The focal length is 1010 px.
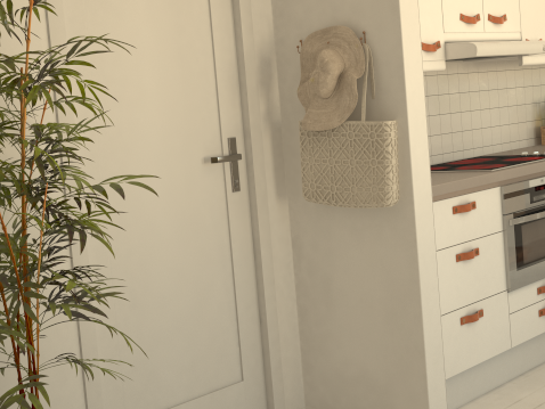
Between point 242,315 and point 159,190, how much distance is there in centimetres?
64

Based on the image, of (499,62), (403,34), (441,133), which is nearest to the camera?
(403,34)

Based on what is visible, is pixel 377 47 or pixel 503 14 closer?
pixel 377 47

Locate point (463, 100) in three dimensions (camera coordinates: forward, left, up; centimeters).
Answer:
(507, -96, 52)

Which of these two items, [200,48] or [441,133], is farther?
[441,133]

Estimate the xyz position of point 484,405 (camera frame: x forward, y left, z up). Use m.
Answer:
(4.12, -0.86, -0.81)

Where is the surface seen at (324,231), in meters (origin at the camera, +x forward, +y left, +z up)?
(3.97, -0.20, -0.11)

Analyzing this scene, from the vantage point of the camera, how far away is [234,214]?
12.8ft

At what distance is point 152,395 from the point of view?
360 centimetres

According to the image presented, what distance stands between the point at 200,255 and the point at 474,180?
3.75 ft

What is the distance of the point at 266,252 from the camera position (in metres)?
3.97

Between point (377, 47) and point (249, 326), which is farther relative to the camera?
point (249, 326)

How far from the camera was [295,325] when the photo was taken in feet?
13.5

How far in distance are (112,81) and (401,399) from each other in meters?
1.60

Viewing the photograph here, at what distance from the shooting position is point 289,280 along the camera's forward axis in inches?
161

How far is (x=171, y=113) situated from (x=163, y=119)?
1.8 inches

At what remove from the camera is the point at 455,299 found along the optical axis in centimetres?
398

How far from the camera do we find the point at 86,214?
2733mm

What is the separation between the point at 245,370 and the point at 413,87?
1269 millimetres

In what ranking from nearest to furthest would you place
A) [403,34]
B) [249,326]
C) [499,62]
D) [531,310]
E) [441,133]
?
[403,34] → [249,326] → [531,310] → [441,133] → [499,62]

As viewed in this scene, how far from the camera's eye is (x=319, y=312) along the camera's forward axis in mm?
4047

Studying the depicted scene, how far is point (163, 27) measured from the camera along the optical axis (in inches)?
143

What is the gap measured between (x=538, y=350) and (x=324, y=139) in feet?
5.15
